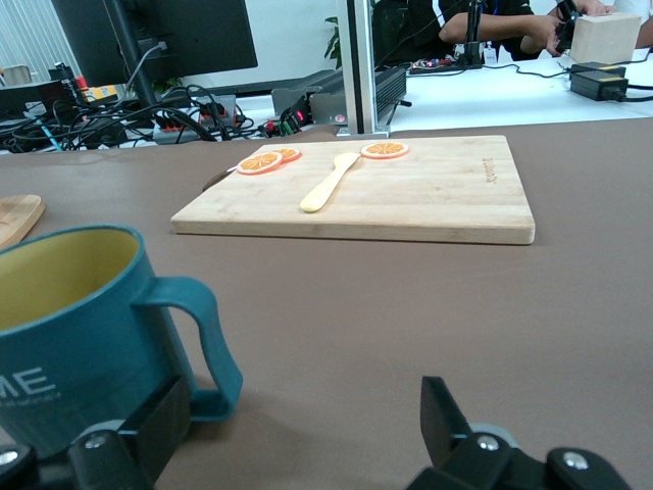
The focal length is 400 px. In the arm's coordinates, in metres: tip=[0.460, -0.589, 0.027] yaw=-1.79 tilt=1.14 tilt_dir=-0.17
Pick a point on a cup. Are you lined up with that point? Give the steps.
Cup: at (92, 342)
Where the gripper would land if lowered vertically: (316, 450)
Error right in the picture ~ -0.071 m
Error up in the picture ~ -0.004 m
Picture right, in the arm's axes = (cos(yaw), sin(yaw)) = (cos(-1.79), sin(-1.79)) = (-0.217, -0.976)
Picture up, in the arm's axes = (-sin(yaw), cos(yaw)) = (0.976, -0.217)
Move = error right * picture right + error up * picture up = -0.071 * (-0.217, -0.976) + (-0.004) * (0.976, -0.217) = (0.012, 0.070) m
New position = tip + move = (0.460, -0.589) + (0.012, 0.070) = (0.472, -0.519) m
Length of the move = sqrt(0.012**2 + 0.070**2) = 0.071 m
Lined up (within 0.02 m)? 0.071 >= 0.02, so no
